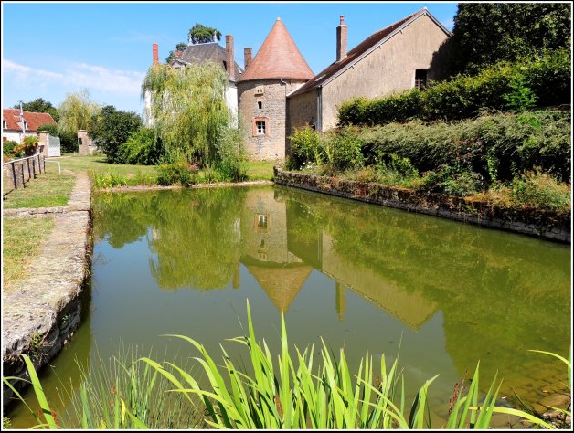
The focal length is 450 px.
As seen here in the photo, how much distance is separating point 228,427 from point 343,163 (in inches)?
625

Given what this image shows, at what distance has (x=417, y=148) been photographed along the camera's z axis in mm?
14084

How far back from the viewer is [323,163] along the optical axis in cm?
1942

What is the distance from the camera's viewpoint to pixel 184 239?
957 cm

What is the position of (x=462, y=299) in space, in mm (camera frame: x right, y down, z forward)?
(2275, 1069, 5759)

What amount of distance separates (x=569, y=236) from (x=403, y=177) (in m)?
6.31

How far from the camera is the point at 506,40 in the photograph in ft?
61.5

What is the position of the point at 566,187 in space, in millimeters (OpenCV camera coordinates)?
(5546, -572, 8843)

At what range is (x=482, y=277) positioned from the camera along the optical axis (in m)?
6.67

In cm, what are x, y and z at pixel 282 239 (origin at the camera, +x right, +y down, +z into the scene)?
(-9, 51, 984)

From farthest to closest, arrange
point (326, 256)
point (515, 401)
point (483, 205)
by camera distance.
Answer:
point (483, 205)
point (326, 256)
point (515, 401)

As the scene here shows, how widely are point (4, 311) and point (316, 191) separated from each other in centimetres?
1482

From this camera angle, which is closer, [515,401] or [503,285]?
[515,401]

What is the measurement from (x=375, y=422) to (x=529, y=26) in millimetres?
20779

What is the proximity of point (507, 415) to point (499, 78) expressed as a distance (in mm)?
14220

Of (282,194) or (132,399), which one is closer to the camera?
(132,399)

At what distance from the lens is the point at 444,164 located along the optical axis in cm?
1214

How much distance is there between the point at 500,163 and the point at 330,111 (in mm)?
13262

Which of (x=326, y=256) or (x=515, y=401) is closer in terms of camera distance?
(x=515, y=401)

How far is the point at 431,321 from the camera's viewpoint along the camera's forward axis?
16.6 feet

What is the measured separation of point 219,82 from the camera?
20915 millimetres

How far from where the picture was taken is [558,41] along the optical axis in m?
17.8

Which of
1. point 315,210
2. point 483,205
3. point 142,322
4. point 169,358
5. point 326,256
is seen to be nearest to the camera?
point 169,358
